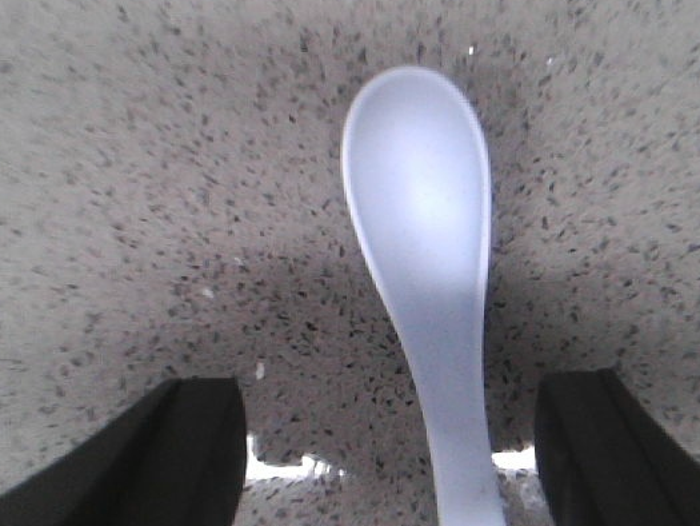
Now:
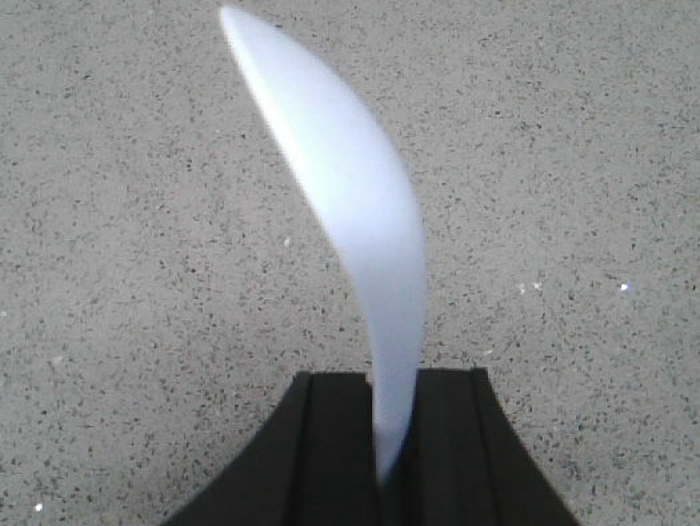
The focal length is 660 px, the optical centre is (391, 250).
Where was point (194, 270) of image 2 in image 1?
[177, 28]
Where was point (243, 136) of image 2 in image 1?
out of view
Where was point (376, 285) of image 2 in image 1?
moved
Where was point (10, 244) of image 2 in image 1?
out of view
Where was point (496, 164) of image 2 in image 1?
out of view
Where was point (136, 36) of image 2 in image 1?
out of view
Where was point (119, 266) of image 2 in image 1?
[48, 6]
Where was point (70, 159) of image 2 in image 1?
out of view
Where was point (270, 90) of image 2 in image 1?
moved
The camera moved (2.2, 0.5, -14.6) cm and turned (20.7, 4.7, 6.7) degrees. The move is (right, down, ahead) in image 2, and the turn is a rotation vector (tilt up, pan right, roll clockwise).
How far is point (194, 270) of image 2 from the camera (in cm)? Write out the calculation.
Same point in image 1: (177, 28)
Lens distortion: small
Without the rotation = (177, 28) rotated by (-20.7, -4.7, -6.7) degrees = (116, 300)
Parallax in x = 116 − 194 = -78 px
Pixels from centre = 116 − 391 = -275 px
Depth = (focal length × move right − pixels from centre × move ahead) / parallax = (660 × 2.2 − (-275) × (-14.6)) / (-78) = (1452 − 4015) / (-78) = -2563 / (-78) = 32.9 cm
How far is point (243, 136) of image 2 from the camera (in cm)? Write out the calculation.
Same point in image 1: out of view, so can't triangulate
Depth by eye ≈ 36.7 cm
